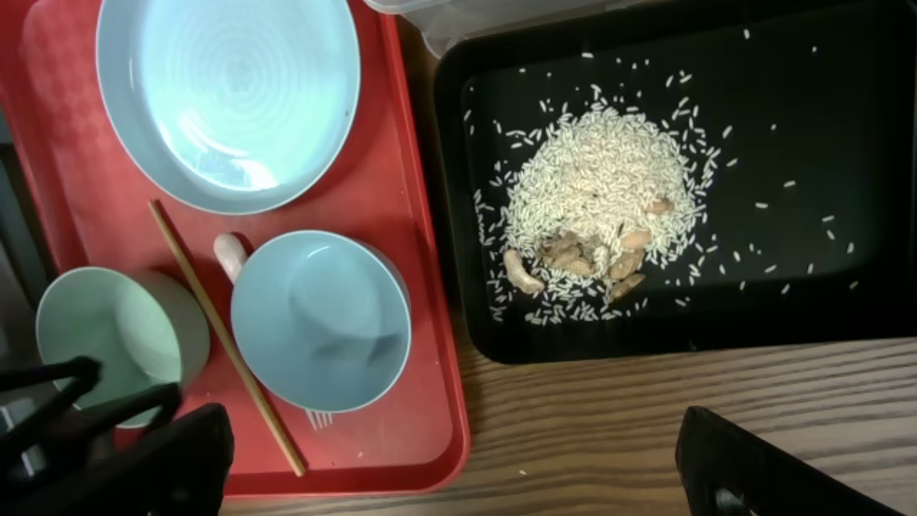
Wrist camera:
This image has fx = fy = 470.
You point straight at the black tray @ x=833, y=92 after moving 209 millimeters to the right and 48 millimeters up.
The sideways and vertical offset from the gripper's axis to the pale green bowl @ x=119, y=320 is 269 millimeters to the left and 128 millimeters down.
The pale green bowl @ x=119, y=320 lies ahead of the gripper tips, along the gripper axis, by 240 millimeters.
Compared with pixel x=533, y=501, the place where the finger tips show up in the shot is higher.
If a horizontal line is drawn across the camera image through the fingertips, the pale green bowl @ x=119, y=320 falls above it.
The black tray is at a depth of 255 millimeters.
